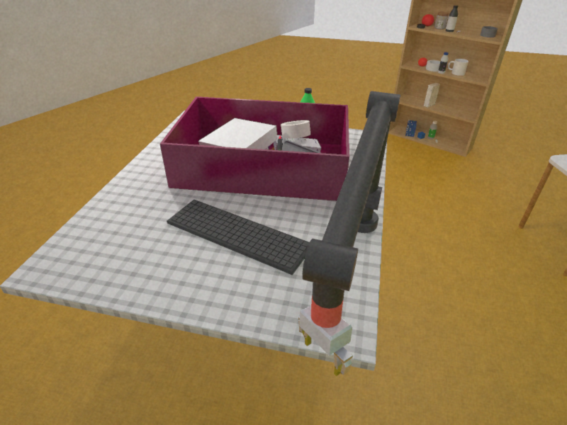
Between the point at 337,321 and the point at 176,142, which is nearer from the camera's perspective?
the point at 337,321

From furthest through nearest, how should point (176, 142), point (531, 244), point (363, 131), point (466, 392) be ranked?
point (531, 244) > point (466, 392) > point (176, 142) > point (363, 131)

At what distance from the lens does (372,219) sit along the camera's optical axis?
3.905 ft

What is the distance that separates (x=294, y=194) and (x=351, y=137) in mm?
513

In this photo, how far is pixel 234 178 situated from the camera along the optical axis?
131.3 cm

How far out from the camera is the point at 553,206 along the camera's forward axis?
2.476 meters

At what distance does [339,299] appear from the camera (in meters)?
0.645

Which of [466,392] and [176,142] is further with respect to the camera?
[466,392]

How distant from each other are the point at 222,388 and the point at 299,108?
44.09 inches

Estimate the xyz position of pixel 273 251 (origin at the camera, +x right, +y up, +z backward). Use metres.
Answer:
(-0.026, -0.109, -1.100)

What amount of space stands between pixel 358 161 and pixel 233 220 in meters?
0.529

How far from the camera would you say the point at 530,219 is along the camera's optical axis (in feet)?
7.780

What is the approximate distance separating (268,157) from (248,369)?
2.852 ft

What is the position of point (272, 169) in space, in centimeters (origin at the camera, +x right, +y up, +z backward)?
(-3.5, 13.7, -127.6)

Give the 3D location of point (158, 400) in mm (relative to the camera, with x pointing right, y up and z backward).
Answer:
(-465, -700, -1481)

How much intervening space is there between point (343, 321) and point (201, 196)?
0.787 meters

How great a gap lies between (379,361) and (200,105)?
126.3 centimetres

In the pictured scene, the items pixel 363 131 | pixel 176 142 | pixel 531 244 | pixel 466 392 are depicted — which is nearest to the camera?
pixel 363 131

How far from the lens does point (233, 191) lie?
4.419ft

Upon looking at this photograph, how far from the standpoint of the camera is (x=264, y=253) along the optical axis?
1095mm

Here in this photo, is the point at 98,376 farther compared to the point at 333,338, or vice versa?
the point at 98,376

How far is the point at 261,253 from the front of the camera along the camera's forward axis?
109.5 cm

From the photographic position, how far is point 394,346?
1.674 metres
